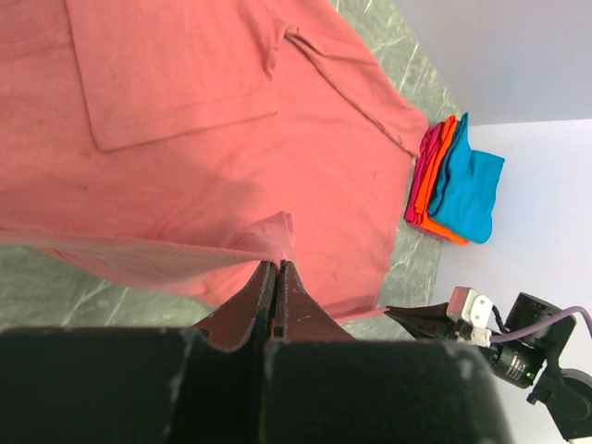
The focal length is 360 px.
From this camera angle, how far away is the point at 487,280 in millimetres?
809

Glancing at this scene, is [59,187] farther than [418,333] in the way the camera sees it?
No

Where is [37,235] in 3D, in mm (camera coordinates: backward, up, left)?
(-235, -7, 169)

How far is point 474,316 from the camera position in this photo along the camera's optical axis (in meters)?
0.435

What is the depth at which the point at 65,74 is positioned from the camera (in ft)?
0.809

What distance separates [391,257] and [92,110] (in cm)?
53.3

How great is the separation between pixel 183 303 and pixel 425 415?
0.338 m

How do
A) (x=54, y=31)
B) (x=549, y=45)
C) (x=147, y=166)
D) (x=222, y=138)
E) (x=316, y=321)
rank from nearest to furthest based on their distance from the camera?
1. (x=316, y=321)
2. (x=54, y=31)
3. (x=147, y=166)
4. (x=222, y=138)
5. (x=549, y=45)

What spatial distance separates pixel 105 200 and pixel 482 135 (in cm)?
87.9

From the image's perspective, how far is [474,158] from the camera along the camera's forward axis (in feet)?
2.559

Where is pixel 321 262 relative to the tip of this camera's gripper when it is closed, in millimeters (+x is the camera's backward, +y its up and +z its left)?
(-345, -34, -42)

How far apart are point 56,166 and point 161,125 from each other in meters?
0.085

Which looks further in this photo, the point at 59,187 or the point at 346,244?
the point at 346,244

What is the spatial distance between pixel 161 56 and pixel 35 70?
0.092 m

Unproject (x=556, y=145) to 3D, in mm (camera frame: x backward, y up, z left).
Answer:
(-777, 171, -568)

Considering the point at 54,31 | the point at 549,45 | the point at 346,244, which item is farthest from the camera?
the point at 549,45

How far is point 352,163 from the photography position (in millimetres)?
523

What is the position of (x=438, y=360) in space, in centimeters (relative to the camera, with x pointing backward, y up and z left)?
(-3.2, -1.2, -1.3)

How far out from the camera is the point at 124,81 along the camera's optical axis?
27.3cm

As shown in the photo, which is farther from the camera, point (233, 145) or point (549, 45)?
point (549, 45)

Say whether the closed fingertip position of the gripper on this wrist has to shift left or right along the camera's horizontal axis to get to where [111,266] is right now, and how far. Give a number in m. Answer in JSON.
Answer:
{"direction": "left", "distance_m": 0.131}

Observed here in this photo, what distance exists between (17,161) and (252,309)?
0.749 feet

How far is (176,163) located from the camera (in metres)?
0.315

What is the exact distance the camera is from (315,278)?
19.30 inches

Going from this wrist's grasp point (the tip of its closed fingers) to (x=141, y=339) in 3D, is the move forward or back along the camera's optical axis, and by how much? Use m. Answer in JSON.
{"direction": "back", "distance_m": 0.116}

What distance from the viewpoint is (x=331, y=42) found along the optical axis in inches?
17.16

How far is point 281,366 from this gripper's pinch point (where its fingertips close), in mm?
117
